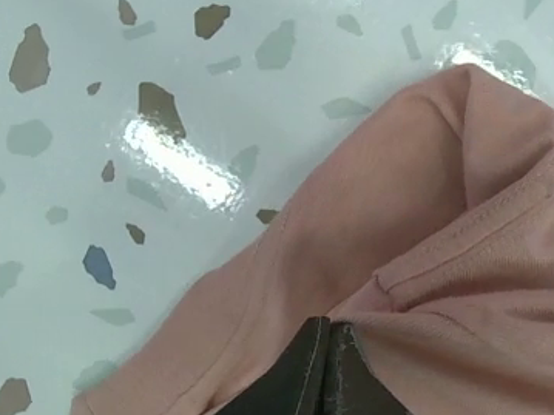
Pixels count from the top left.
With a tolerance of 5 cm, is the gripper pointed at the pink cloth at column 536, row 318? no
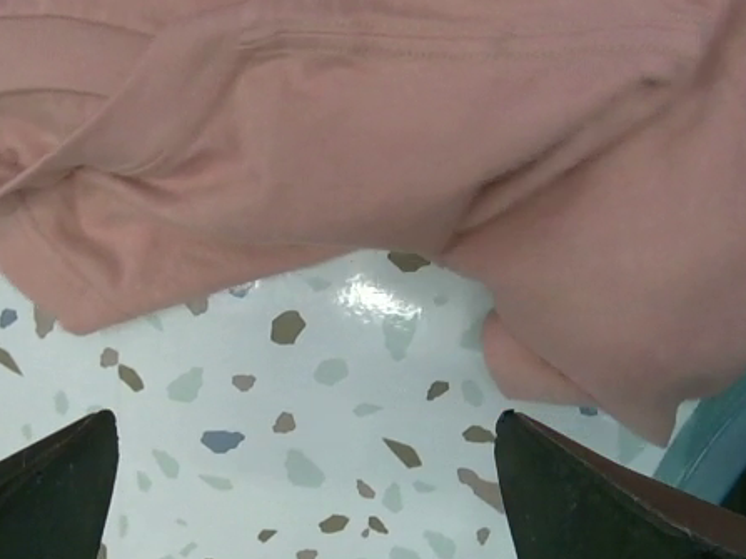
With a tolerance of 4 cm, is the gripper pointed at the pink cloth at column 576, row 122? no
